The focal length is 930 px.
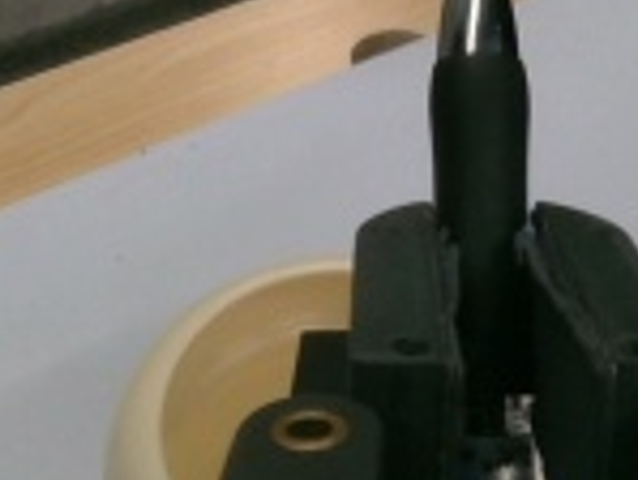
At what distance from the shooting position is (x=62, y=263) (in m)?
0.353

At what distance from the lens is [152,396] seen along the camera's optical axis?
0.660 ft

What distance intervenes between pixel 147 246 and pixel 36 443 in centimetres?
8.7

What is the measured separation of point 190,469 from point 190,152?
0.212m

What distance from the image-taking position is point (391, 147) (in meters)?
0.396

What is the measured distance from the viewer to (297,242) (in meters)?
0.360

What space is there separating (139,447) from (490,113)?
0.418 feet

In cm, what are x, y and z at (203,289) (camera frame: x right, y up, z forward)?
(-4.2, -1.8, 34.5)

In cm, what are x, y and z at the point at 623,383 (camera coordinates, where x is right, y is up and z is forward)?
(2.4, -1.1, 7.1)

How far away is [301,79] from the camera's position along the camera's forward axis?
1.506 feet

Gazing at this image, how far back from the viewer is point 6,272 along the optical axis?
35.0 centimetres

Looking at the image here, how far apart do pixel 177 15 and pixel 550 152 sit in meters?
1.218

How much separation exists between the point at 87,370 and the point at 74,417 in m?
0.018

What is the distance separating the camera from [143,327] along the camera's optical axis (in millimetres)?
334

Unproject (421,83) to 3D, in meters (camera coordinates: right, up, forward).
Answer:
(0.048, 0.072, 0.425)

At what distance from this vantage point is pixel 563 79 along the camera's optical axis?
0.428 metres

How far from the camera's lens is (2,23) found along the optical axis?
149.7 centimetres

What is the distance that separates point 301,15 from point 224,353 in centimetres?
31.2
